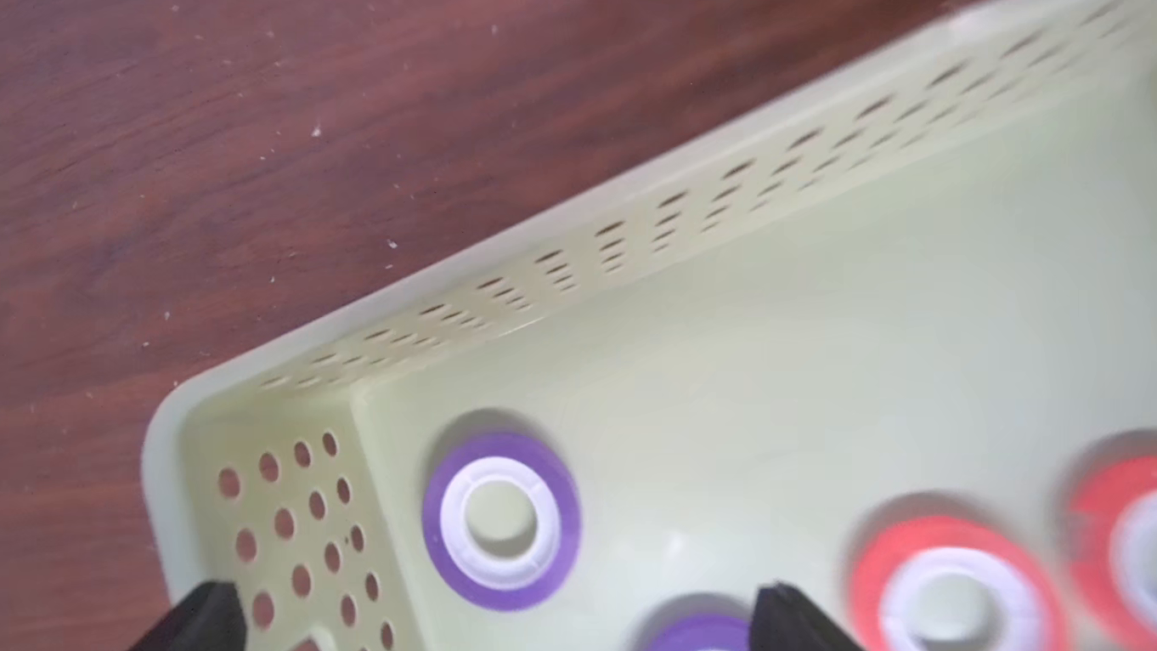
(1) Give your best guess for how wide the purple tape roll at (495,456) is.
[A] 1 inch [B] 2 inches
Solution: B
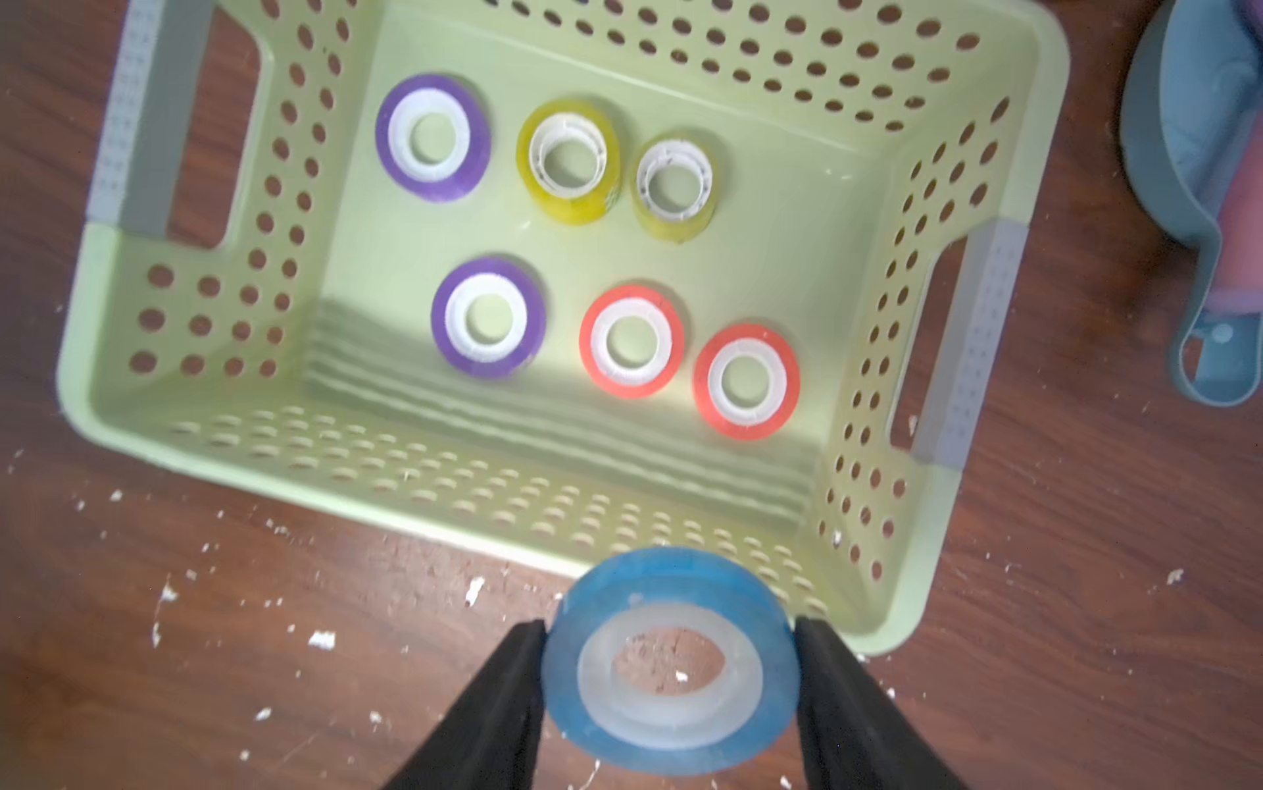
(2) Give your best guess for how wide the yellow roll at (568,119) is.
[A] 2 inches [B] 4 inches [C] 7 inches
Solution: A
